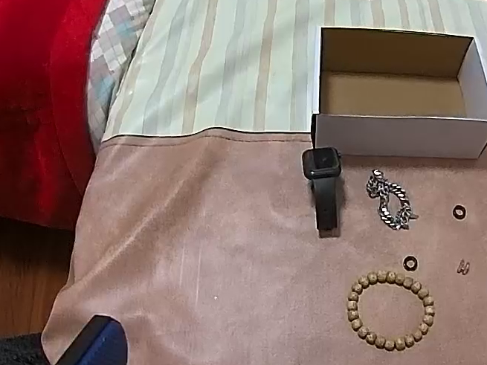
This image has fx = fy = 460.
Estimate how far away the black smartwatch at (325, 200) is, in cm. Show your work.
Actual size ~ 8.1 cm
Opposite edges: (320, 147), (329, 235)
Size in pixels = sqrt((329 - 320)**2 + (235 - 147)**2) = 88 px
Distance = focal length * actual size / size in pixels = 460 * 8.1 / 88 = 42.3 cm
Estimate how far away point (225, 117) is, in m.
0.491
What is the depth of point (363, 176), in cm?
46.1
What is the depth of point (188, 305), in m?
0.392
